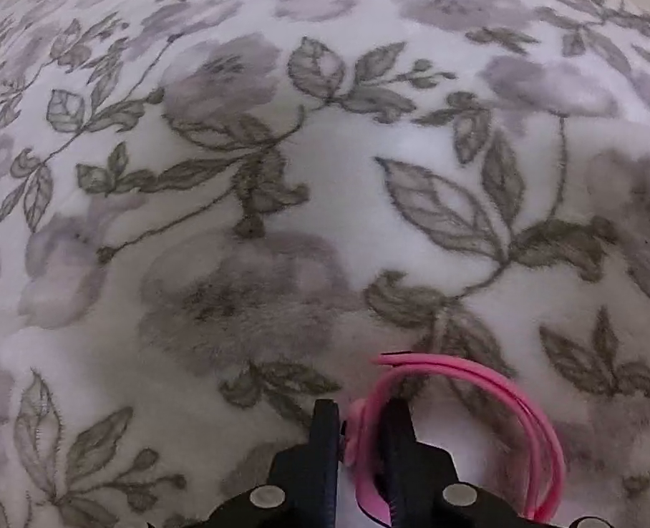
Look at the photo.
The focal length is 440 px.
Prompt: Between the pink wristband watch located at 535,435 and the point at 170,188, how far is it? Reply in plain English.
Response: Roughly 161 mm in a straight line.

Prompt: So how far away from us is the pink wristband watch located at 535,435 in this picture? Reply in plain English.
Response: It's roughly 111 mm from the lens.

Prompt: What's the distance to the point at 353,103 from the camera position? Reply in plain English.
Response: It's 180 mm away.

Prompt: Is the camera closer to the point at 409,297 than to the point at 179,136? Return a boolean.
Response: true

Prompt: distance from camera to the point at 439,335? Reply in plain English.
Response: The point at 439,335 sits about 132 mm away.

